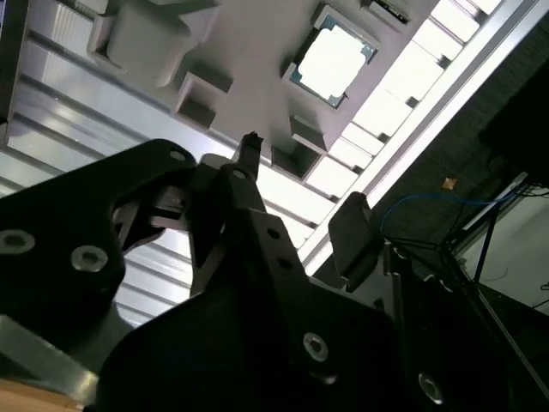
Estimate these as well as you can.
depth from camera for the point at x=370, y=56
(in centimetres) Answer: Depth: 26.9 centimetres.
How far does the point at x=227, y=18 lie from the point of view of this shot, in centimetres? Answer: Somewhere near 26.4 centimetres.
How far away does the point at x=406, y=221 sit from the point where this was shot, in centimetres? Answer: The camera is 139.6 centimetres from the point at x=406, y=221.
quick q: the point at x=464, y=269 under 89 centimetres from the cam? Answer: no
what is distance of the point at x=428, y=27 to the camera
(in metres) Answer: About 0.273 metres.
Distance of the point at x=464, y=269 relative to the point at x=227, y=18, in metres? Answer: The distance is about 1.373 metres.
